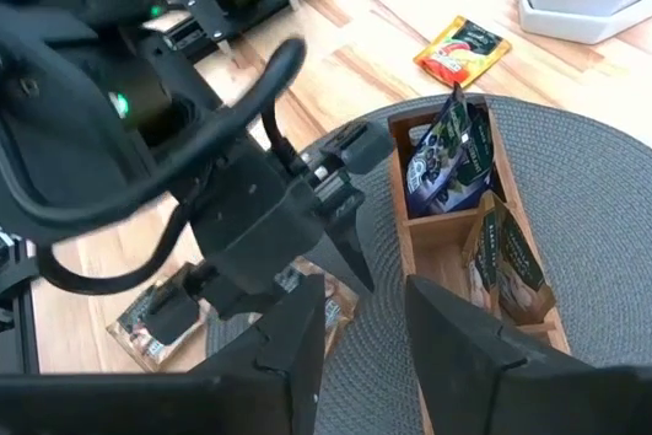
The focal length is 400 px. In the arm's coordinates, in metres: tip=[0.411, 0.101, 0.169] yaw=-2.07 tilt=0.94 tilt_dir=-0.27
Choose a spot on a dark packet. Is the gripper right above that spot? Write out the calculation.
Dark packet: pixel (458, 197)
Going straight down, the gripper lands at: (430, 388)
Offset right in the image ≈ 0.036 m
Offset up in the image ≈ 0.106 m
Image right, in the arm's axes = (cos(yaw), sin(yaw)) = (cos(-2.07), sin(-2.07)) = (-0.479, -0.878)
Image up, in the arm's axes = (-sin(yaw), cos(yaw)) = (0.878, -0.479)
Move = offset right × image right + offset up × image up = 0.036 × (-0.479, -0.878) + 0.106 × (0.878, -0.479) = (0.076, -0.082) m
Goal = tip + move = (0.411, 0.101) + (0.076, -0.082) = (0.487, 0.019) m
Distance to move = √(0.076² + (-0.082)²) = 0.112 m
Lined up (within 0.02 m)? 0.112 ≥ 0.02, so no
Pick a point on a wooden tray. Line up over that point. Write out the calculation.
Wooden tray: pixel (434, 235)
Going straight down, the gripper lands at: (430, 388)
Offset right in the image ≈ 0.017 m
Offset up in the image ≈ 0.092 m
Image right, in the arm's axes = (cos(yaw), sin(yaw)) = (cos(-2.07), sin(-2.07)) = (-0.479, -0.878)
Image up, in the arm's axes = (-sin(yaw), cos(yaw)) = (0.878, -0.479)
Move = offset right × image right + offset up × image up = 0.017 × (-0.479, -0.878) + 0.092 × (0.878, -0.479) = (0.073, -0.059) m
Goal = tip + move = (0.411, 0.101) + (0.073, -0.059) = (0.484, 0.042) m
Distance to move = √(0.073² + (-0.059)²) = 0.094 m
Lined up to begin with (within 0.02 m)? 0.094 ≥ 0.02, so no
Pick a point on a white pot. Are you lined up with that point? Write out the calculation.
White pot: pixel (583, 28)
Going straight down, the gripper lands at: (430, 388)
Offset right in the image ≈ 0.171 m
Offset up in the image ≈ 0.287 m
Image right, in the arm's axes = (cos(yaw), sin(yaw)) = (cos(-2.07), sin(-2.07)) = (-0.479, -0.878)
Image up, in the arm's axes = (-sin(yaw), cos(yaw)) = (0.878, -0.479)
Move = offset right × image right + offset up × image up = 0.171 × (-0.479, -0.878) + 0.287 × (0.878, -0.479) = (0.170, -0.288) m
Goal = tip + move = (0.411, 0.101) + (0.170, -0.288) = (0.581, -0.187) m
Distance to move = √(0.170² + (-0.288)²) = 0.334 m
Lined up (within 0.02 m)? 0.334 ≥ 0.02, so no
